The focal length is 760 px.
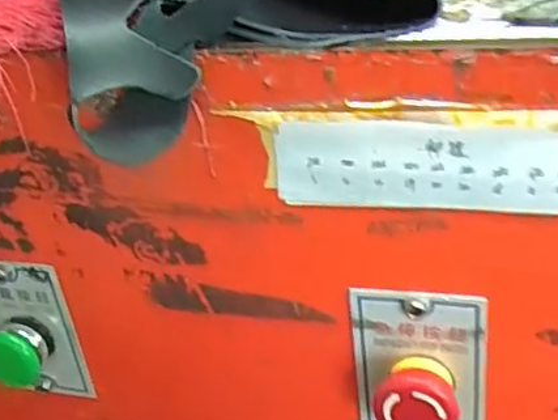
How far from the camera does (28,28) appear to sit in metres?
0.332

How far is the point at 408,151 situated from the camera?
0.973 ft

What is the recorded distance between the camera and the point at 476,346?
13.20 inches

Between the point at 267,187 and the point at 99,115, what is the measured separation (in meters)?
0.076

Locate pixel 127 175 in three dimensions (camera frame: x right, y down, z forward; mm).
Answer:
(-69, -15, 347)

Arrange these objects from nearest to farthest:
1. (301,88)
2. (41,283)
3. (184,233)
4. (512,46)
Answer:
1. (512,46)
2. (301,88)
3. (184,233)
4. (41,283)

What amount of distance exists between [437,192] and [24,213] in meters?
0.202

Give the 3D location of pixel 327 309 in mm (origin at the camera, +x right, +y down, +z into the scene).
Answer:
(23, 46, 352)

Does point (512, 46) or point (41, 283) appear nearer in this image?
point (512, 46)

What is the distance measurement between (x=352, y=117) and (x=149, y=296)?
0.490 ft

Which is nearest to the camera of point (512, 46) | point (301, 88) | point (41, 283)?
point (512, 46)

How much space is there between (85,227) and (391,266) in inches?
5.87

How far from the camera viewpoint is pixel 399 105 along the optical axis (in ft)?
0.936

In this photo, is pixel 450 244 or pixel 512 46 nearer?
pixel 512 46

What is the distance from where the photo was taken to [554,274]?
1.014 feet

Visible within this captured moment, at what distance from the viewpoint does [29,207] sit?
0.371m

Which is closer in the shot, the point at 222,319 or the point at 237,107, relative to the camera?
the point at 237,107

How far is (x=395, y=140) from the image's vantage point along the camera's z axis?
295 millimetres

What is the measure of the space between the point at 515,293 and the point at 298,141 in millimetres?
112

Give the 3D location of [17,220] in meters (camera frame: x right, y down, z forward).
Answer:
(-0.129, 0.005, 0.377)

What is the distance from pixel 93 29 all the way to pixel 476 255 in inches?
7.05

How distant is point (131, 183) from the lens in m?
0.348

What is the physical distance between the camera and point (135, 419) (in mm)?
446
